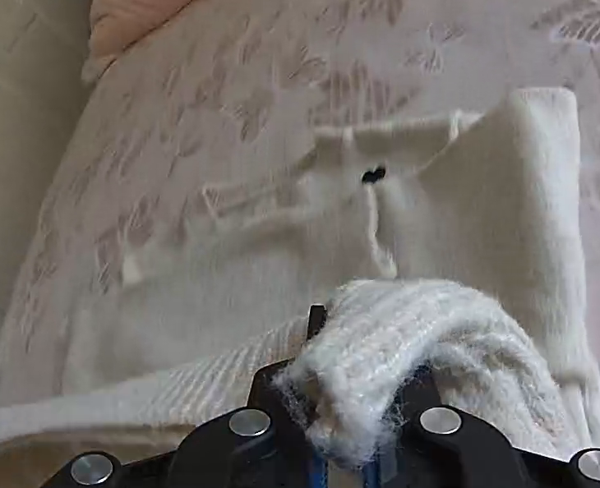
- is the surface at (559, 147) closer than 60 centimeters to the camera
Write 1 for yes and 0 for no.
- 1
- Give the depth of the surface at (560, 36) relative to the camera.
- 33.1 centimeters
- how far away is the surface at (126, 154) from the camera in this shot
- 76.5 centimeters
